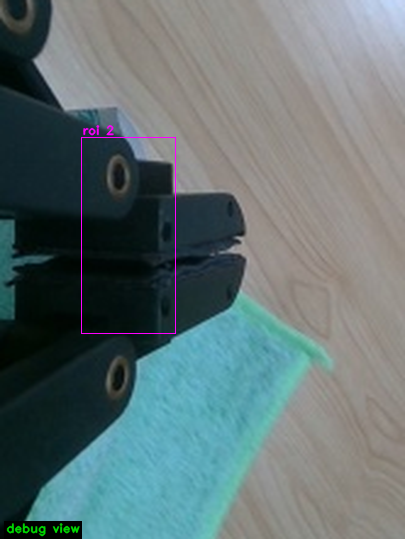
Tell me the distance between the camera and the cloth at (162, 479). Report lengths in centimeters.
18.6
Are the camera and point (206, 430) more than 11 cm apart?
Yep.
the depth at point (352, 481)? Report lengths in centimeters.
23.6
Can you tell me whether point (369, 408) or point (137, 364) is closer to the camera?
point (137, 364)
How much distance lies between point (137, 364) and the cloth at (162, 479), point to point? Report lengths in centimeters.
4.2
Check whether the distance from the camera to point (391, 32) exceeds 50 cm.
Nope.
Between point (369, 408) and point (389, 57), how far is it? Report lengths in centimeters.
14.8
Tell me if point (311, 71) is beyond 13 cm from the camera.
Yep.
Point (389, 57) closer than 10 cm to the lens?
Nope.
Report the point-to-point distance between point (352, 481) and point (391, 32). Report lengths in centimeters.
18.9
